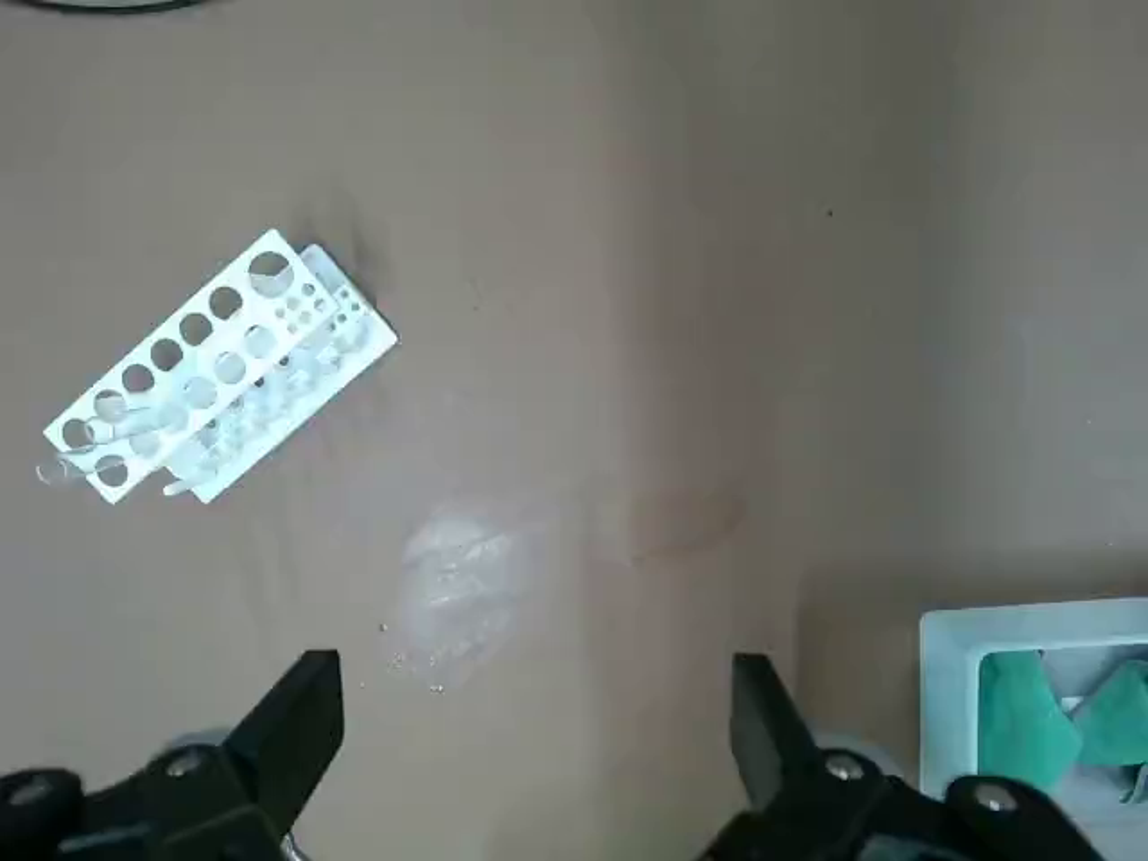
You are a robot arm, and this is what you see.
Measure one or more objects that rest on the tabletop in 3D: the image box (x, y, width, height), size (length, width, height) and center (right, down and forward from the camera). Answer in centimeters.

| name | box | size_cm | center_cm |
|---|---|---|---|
| white test tube rack | [45, 230, 353, 274] | [22.6, 10.5, 9.8] | [-26.2, -3.8, 53.2] |

